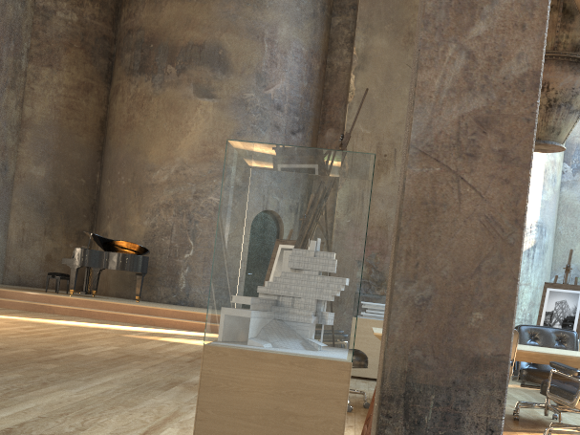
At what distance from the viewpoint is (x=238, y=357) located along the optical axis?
3286 mm

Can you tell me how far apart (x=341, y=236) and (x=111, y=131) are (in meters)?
39.4

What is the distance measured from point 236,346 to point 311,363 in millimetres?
28563

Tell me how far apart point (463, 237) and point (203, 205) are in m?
14.1

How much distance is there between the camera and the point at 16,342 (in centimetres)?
953

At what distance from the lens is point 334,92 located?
785 inches

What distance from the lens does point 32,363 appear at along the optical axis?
306 inches

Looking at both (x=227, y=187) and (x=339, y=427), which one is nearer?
(x=339, y=427)

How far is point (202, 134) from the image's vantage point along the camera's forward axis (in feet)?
59.4

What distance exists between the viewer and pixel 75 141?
63.6 feet

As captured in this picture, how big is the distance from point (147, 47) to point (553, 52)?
9.32m

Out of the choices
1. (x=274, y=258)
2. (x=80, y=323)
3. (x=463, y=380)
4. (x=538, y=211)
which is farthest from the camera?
(x=274, y=258)

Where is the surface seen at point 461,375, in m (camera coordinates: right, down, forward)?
(0.85, 0.78, 4.10)

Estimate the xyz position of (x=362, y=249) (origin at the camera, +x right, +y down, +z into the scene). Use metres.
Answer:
(5.07, 2.23, 58.65)

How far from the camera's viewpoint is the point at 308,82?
19.2 meters

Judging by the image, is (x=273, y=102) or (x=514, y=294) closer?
(x=514, y=294)

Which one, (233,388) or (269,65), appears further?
(269,65)

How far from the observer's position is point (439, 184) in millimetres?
4202

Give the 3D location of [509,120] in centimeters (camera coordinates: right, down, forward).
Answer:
(109, -47, 420)

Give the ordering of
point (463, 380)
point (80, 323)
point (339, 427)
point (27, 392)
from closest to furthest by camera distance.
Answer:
point (339, 427) < point (463, 380) < point (27, 392) < point (80, 323)

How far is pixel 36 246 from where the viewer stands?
1876 centimetres

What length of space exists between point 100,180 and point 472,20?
16.7 m

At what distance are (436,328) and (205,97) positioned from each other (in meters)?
14.6
